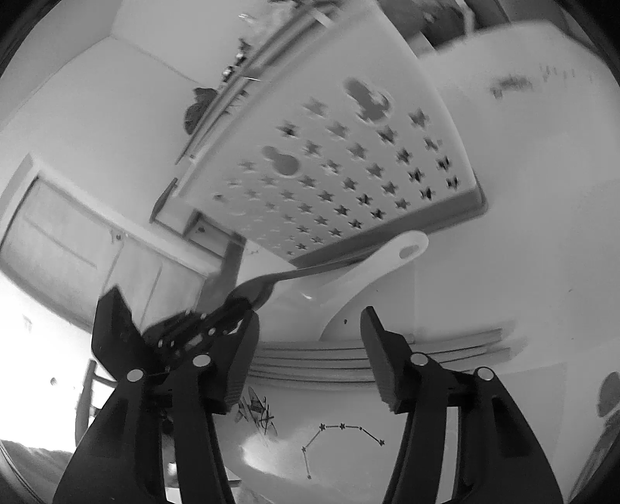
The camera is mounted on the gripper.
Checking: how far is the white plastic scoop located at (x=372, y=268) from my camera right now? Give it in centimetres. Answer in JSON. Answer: {"result_cm": 17.5}
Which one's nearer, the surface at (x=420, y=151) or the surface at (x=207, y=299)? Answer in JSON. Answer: {"result": "surface at (x=420, y=151)"}
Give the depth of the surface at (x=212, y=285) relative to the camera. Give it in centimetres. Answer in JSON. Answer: {"result_cm": 179.7}
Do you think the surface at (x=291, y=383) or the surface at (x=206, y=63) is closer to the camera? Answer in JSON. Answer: {"result": "surface at (x=291, y=383)"}
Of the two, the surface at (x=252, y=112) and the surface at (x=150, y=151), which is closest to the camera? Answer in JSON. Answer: {"result": "surface at (x=252, y=112)"}
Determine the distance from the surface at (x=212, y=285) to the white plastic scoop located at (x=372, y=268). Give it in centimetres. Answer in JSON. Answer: {"result_cm": 182.6}
